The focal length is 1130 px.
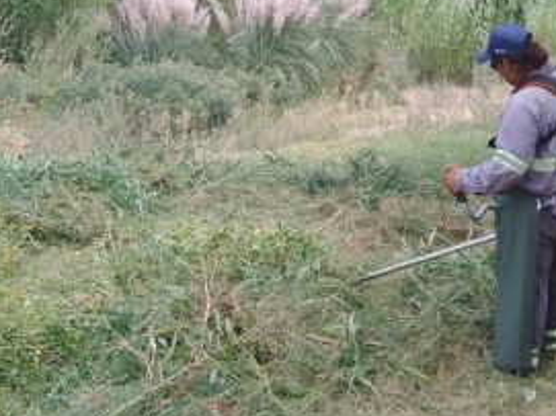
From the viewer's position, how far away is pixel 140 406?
13.4ft

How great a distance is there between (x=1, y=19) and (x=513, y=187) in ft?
26.3

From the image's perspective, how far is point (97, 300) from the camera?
16.2ft

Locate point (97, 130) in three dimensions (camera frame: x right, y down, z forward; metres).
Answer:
(-1.37, -0.60, 8.89)

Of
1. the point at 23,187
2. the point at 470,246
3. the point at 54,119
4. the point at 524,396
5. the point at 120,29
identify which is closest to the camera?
the point at 524,396

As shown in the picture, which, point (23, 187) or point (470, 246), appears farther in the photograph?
point (23, 187)

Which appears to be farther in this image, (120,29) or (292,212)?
(120,29)

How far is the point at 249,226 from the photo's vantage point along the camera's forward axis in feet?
19.6

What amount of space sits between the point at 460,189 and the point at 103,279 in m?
1.71

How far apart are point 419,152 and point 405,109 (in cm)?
256

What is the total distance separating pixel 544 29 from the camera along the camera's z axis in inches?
556

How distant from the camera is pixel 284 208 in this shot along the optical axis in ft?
23.2

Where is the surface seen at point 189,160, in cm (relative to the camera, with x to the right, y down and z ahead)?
(-60, -33, 792)

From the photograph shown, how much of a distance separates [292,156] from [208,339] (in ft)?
14.6

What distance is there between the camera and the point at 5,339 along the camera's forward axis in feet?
14.7

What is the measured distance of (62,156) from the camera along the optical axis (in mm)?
7880

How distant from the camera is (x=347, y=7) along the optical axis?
13412 millimetres

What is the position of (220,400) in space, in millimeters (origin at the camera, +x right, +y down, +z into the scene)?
(-202, 694, 4126)

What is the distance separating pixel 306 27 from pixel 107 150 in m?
5.47

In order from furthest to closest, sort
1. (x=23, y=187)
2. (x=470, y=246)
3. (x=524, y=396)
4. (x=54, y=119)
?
(x=54, y=119) → (x=23, y=187) → (x=470, y=246) → (x=524, y=396)

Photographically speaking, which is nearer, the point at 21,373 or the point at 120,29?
the point at 21,373

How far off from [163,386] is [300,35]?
29.8ft

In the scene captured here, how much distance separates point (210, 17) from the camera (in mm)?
12920
